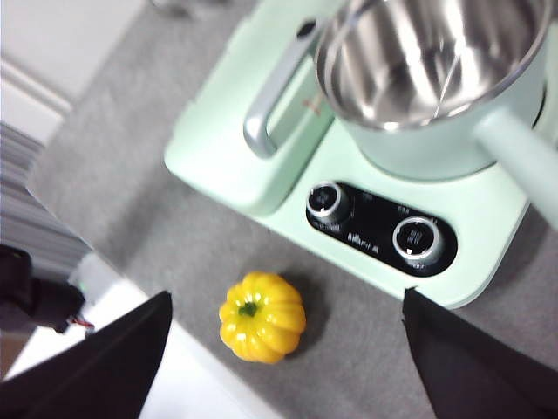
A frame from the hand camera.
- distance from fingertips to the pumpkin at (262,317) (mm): 237
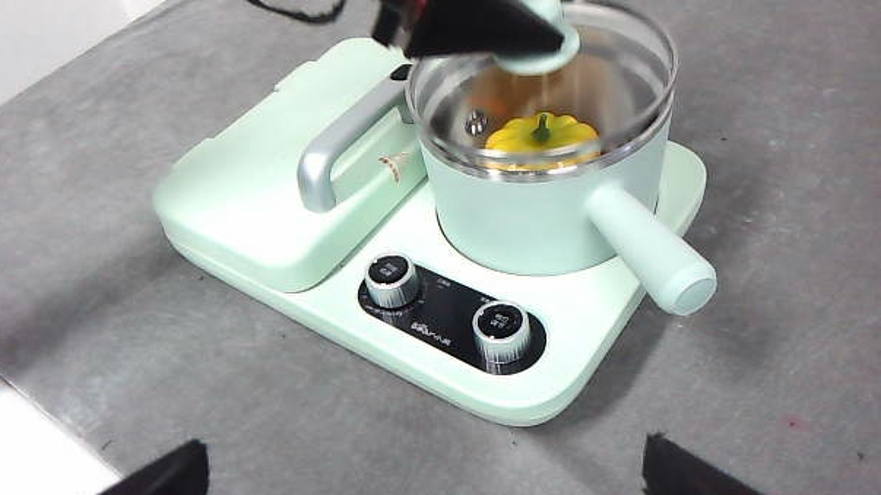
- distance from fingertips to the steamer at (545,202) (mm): 276
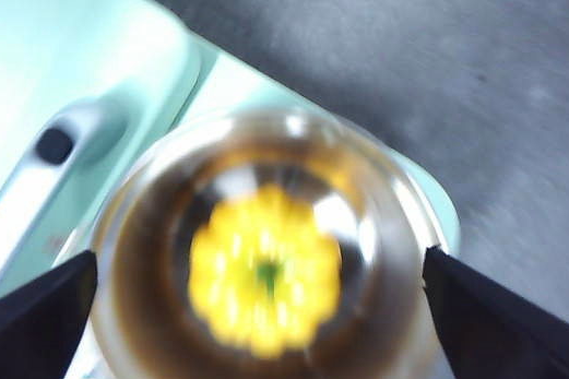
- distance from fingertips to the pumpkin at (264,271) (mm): 116
